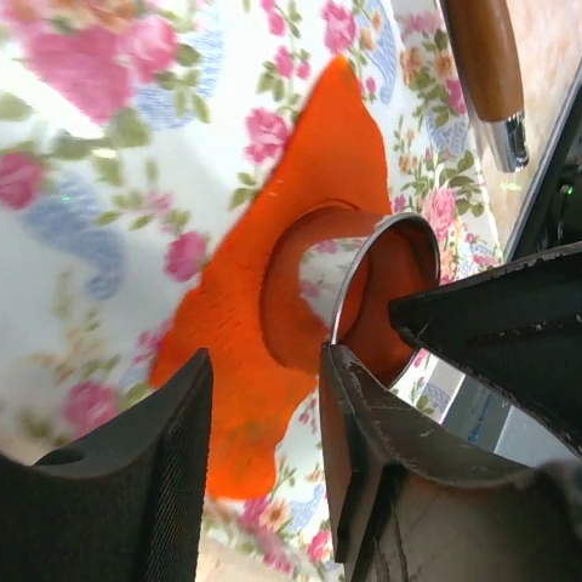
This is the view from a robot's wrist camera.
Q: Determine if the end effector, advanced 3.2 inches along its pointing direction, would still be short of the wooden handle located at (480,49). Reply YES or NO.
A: YES
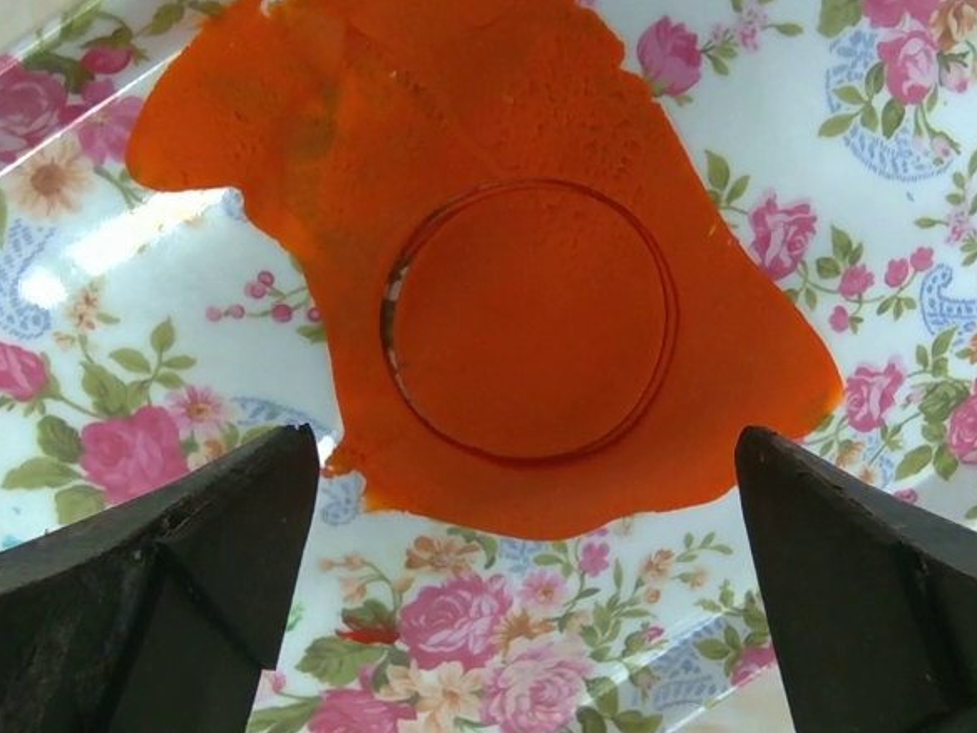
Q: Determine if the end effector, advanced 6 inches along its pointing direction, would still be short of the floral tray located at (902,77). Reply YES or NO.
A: NO
